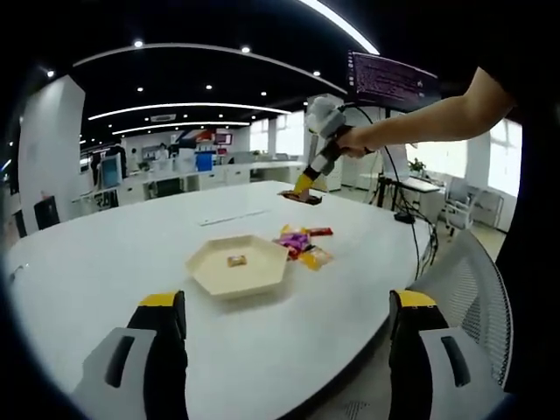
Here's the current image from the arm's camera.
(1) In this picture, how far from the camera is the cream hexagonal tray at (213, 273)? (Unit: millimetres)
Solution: 337 millimetres
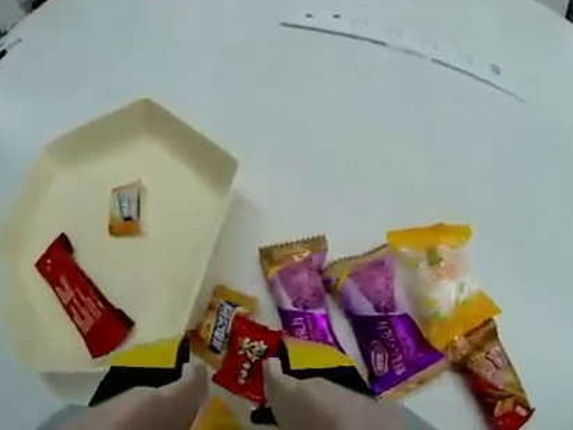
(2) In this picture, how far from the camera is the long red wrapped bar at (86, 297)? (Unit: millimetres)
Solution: 146 millimetres
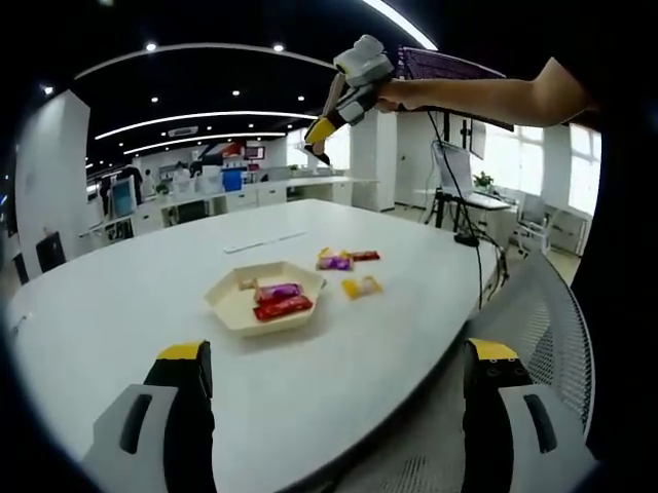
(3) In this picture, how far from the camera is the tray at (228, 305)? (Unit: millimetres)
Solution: 343 millimetres
